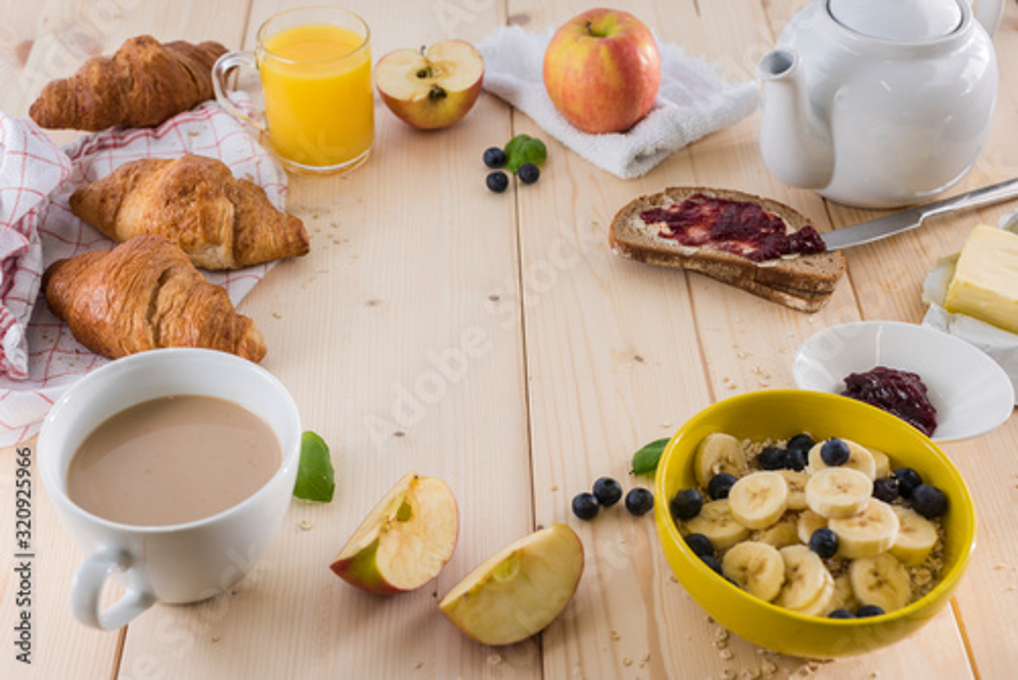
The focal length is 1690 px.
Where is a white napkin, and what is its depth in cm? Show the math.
Pixel: (648, 137)
Edges: (485, 78), (748, 115)
Apparent size = √((748 - 485)² + (115 - 78)²) = 266 px
True size ≈ 16.8 cm
Depth = focal length · true size / apparent size = 1690 · 16.8 / 266 = 106.7 cm
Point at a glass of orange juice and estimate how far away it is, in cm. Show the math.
Pixel: (310, 88)
Edges: (288, 11), (334, 172)
Apparent size = √((334 - 288)² + (172 - 11)²) = 167 px
True size ≈ 10.1 cm
Depth = focal length · true size / apparent size = 1690 · 10.1 / 167 = 102.2 cm
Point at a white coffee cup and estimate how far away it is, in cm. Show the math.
Pixel: (182, 542)
Edges: (121, 626), (208, 351)
Apparent size = √((208 - 121)² + (626 - 351)²) = 288 px
True size ≈ 12.6 cm
Depth = focal length · true size / apparent size = 1690 · 12.6 / 288 = 73.9 cm
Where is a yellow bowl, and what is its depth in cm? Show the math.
Pixel: (821, 426)
Edges: (662, 459), (959, 577)
Apparent size = √((959 - 662)² + (577 - 459)²) = 320 px
True size ≈ 14.5 cm
Depth = focal length · true size / apparent size = 1690 · 14.5 / 320 = 76.6 cm
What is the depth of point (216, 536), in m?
0.724
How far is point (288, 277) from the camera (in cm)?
95.8
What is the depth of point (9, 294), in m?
0.906
